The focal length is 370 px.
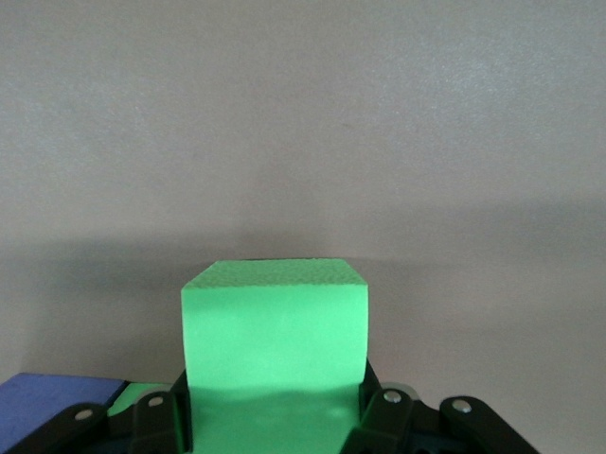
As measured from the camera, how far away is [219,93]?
0.178 m

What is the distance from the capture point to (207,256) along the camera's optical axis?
0.190m

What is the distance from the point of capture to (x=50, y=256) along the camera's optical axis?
7.55 inches

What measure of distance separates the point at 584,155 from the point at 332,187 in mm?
125

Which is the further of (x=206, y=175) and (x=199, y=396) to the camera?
(x=206, y=175)

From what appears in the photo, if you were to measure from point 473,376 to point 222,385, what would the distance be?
0.146m

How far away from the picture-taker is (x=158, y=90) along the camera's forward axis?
7.00 inches

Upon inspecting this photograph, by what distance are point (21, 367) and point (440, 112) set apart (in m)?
0.263

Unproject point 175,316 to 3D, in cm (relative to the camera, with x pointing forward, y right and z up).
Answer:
(19.6, -6.9, -4.7)

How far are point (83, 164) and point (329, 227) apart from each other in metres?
0.128

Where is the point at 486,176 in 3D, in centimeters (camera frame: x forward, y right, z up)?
(18.2, 9.0, 2.6)

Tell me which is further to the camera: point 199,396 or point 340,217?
point 340,217

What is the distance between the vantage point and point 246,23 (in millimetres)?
173

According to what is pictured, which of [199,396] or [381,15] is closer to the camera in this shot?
[199,396]

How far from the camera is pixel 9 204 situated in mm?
188

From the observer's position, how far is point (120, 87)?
0.584 ft

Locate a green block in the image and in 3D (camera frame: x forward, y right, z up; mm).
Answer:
[274, 354], at (118, -10, -41)

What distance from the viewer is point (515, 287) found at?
190 millimetres
